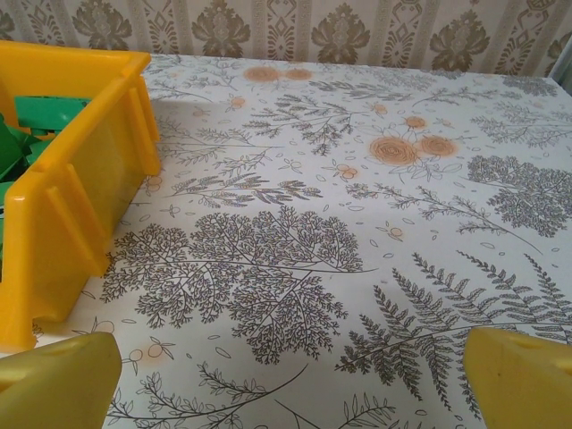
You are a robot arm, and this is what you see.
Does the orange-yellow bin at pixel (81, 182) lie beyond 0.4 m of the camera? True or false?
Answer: false
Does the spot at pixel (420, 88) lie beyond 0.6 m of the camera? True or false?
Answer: false
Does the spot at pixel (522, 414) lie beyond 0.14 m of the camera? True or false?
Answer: false
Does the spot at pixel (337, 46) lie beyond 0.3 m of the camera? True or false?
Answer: true
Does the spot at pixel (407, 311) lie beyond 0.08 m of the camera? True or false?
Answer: true
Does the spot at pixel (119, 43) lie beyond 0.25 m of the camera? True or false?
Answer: true
